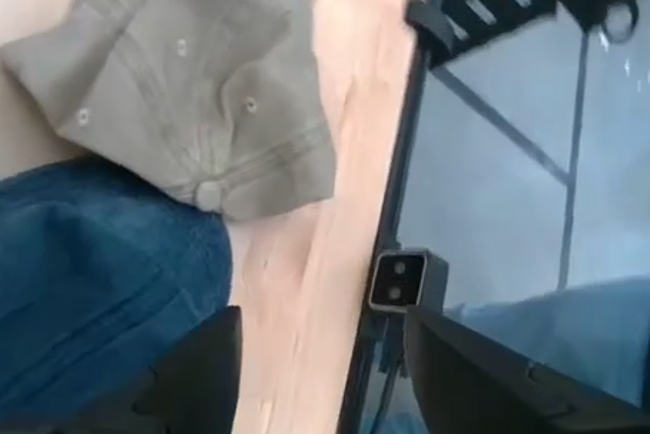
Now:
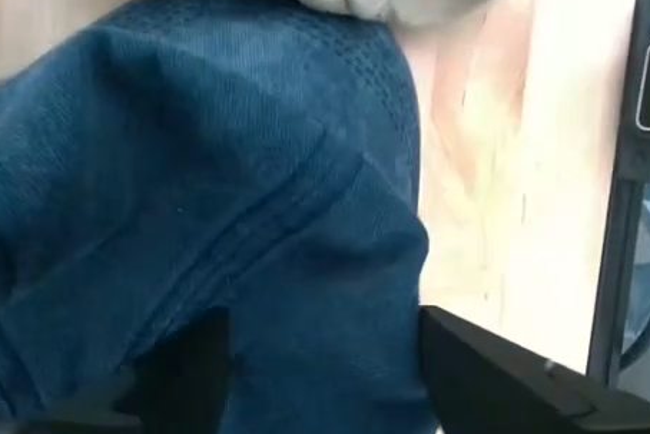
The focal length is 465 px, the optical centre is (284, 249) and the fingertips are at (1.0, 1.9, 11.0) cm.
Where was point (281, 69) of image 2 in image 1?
[144, 232]
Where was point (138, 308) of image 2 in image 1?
[14, 363]
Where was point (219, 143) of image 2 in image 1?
[99, 268]
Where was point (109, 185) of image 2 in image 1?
[34, 277]
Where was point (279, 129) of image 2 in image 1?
[135, 266]
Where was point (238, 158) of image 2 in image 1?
[108, 277]
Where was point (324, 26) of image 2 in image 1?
[176, 210]
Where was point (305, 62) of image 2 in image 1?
[159, 230]
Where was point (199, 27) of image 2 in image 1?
[100, 196]
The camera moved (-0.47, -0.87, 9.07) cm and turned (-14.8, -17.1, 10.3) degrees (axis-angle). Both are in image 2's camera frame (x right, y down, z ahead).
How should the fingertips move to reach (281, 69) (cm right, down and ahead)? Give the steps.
Same point in image 1: (144, 232)
Lens distortion: small
Corrected for the turn = (144, 232) rotated by (14.8, 17.1, -10.3) degrees = (273, 124)
Disparity in y = 124 - 69 = 55 px
Pixels from centre = 124 - 249 = -125 px
Depth = (focal length × move down - pixels from centre × move ahead) / disparity = (465 × (-0.87) - (-125) × 9.07) / 55 = (-404.55 - (-1133.75)) / 55 = 729.2 / 55 = 13.3 cm
Right of the camera = (x - centre x) × depth / focal length = (281 - 284) × 13.3 / 465 = -0.1 cm
Down from the camera = (y - centre y) × depth / focal length = (69 - 249) × 13.3 / 465 = -5.1 cm
Offset = (right, down, depth) - fingertips = (-0.1, -5.1, 13.3) - (1.0, 1.9, 11.0) = (-1.1, -7.0, 2.3) cm
Between the fingers? no
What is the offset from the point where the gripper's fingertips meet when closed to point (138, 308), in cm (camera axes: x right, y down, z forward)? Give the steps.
Same point in image 1: (14, 363)
Lens distortion: small
Corrected for the turn = (14, 363) rotated by (14.8, 17.1, -10.3) degrees = (193, 263)
Disparity in x = 193 - 138 = 55 px
Pixels from centre = 193 - 284 = -91 px
Depth = (focal length × move right - pixels from centre × move ahead) / disparity = (465 × (-0.47) - (-91) × 9.07) / 55 = (-218.55 - (-825.37)) / 55 = 606.82 / 55 = 11.0 cm
Right of the camera = (x - centre x) × depth / focal length = (138 - 284) × 11.0 / 465 = -3.5 cm
Down from the camera = (y - centre y) × depth / focal length = (308 - 249) × 11.0 / 465 = 1.4 cm
Offset = (right, down, depth) - fingertips = (-3.5, 1.4, 11.0) - (1.0, 1.9, 11.0) = (-4.5, -0.5, 0.0) cm
Between the fingers? maybe
